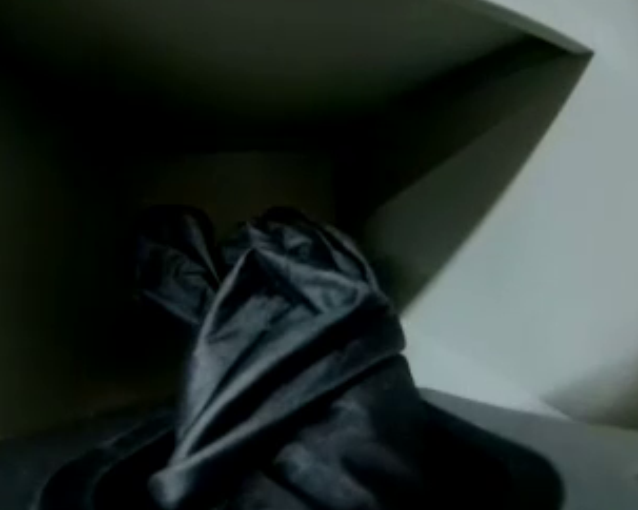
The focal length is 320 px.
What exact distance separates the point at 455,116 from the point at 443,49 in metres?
0.062

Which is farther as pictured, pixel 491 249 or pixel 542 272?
pixel 491 249

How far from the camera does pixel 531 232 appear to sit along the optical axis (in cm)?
16.7

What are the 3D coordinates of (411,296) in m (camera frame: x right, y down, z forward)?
(0.085, 0.038, 0.291)

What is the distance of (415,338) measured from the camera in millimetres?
286

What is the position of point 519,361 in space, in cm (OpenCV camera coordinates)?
(12.3, 6.7, 17.9)

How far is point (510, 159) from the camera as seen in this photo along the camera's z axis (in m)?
0.175

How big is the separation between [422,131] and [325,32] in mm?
144

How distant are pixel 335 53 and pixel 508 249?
15.9cm

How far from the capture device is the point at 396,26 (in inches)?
5.39

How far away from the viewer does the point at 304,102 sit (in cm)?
25.6

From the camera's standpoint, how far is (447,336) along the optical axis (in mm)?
245

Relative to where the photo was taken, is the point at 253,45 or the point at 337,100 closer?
the point at 253,45

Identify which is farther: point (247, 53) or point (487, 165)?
point (487, 165)

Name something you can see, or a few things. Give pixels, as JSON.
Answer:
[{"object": "locker", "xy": [241, 1]}]

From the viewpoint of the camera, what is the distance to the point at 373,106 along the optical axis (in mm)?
282

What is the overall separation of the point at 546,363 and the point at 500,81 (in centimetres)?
17.1

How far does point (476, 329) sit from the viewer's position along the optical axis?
0.705 feet
